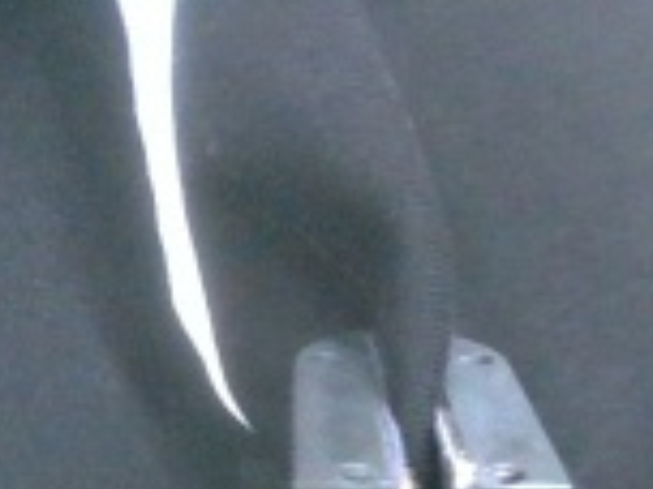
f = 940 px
Is point (410, 371) more in the foreground than point (109, 45)? Reply YES or NO.
YES
What depth does the camera see point (66, 165) at, in cm?
I'd estimate 18.0 centimetres.
For this image, determine the depth of point (483, 143). [cm]
Roughly 19.4 centimetres.
Does the gap between the lens and point (126, 109) exceed 10 centimetres? Reply YES or NO.
YES
Point (307, 195) — depth, in cm?
I'd say 16.1 centimetres.
Let me know whether point (161, 216) is farther from the camera than 10 centimetres. Reply YES or NO.
YES
